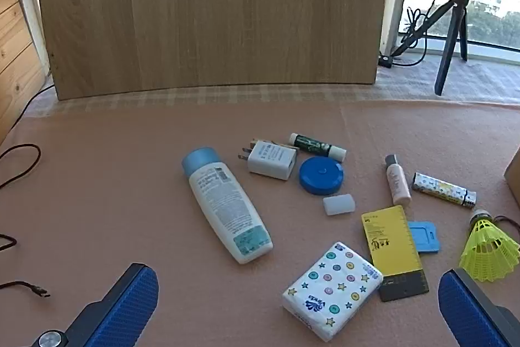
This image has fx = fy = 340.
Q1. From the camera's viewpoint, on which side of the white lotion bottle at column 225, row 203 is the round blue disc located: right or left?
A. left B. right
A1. B

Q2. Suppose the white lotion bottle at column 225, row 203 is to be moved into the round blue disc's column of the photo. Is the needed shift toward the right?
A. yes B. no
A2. A

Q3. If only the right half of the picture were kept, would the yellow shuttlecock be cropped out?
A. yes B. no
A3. B

